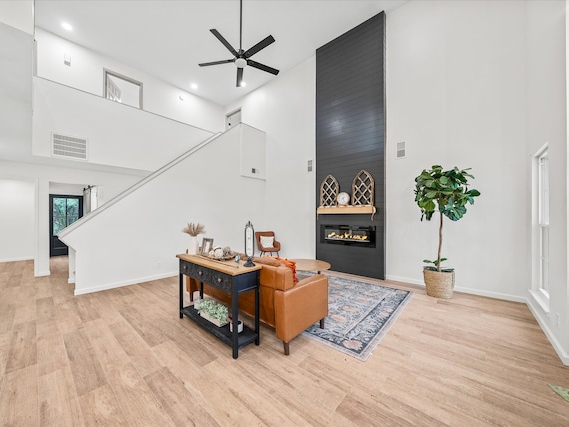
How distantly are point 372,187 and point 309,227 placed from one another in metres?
1.91

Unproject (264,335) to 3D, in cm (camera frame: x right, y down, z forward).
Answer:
(-24, 134, 250)

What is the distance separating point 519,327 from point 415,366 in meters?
1.73

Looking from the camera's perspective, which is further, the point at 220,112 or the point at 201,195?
the point at 220,112

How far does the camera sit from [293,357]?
2.11 m

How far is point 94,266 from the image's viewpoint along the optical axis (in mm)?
3744

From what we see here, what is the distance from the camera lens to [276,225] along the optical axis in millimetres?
6731

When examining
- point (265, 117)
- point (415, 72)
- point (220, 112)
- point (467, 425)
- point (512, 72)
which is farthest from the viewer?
point (220, 112)

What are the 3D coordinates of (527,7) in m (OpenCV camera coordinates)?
(3.50, -2.99, 3.54)

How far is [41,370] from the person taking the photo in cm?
180

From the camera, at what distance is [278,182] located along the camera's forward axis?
671 centimetres

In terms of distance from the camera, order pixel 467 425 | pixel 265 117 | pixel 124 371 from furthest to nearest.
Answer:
pixel 265 117 → pixel 124 371 → pixel 467 425

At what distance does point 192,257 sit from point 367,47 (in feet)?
17.9

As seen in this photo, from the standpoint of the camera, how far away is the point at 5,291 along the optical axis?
363 centimetres

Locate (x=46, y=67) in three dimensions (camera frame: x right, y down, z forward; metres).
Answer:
(-5.54, -3.39, 4.92)

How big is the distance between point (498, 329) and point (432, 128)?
3266 mm

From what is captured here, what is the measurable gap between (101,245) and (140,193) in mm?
1144

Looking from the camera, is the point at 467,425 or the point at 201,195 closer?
the point at 467,425

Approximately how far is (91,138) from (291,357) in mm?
5952

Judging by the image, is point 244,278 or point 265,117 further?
point 265,117

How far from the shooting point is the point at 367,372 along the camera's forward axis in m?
1.95

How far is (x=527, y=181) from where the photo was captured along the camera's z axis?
11.7 feet

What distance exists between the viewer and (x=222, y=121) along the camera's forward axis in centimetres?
856
